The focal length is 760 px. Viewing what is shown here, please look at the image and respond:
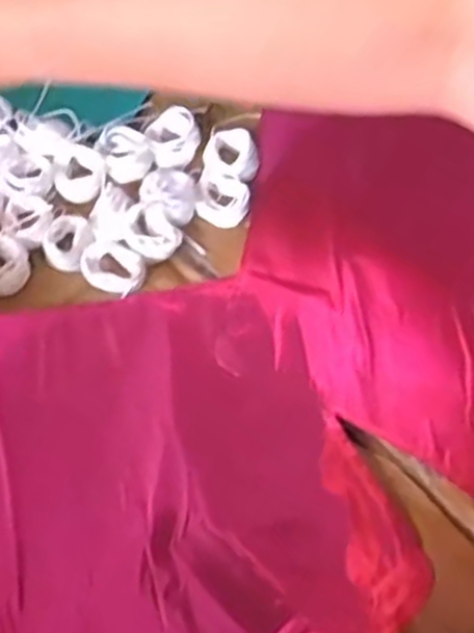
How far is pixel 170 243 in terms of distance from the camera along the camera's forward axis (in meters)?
0.390

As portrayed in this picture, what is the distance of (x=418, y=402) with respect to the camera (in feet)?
1.252

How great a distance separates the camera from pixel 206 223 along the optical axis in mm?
402

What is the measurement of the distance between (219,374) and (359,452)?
79 millimetres

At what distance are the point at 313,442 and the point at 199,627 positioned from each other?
10.2 centimetres

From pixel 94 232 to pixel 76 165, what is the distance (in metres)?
0.043

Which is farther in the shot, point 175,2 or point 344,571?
point 344,571

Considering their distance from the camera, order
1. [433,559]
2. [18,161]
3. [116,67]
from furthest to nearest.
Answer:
[18,161]
[433,559]
[116,67]

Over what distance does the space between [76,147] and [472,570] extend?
0.292m

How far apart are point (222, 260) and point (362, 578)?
0.568ft

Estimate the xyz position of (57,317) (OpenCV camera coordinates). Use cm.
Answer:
(-9.0, 0.1, 38.0)

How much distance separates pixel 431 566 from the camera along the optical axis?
35.9cm

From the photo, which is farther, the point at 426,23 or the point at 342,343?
the point at 342,343

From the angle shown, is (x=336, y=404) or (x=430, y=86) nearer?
(x=430, y=86)

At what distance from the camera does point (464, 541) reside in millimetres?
366

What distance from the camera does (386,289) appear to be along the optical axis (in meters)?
0.404

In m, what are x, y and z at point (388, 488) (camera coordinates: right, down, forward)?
(0.074, 0.084, 0.370)

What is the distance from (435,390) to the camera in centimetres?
38.5

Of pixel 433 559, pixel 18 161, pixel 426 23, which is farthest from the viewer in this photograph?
pixel 18 161

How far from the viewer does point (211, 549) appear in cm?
35.1

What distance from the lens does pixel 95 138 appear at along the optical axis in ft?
1.360

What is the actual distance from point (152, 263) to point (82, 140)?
0.079 m

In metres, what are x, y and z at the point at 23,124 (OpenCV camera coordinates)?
(-0.111, -0.100, 0.400)
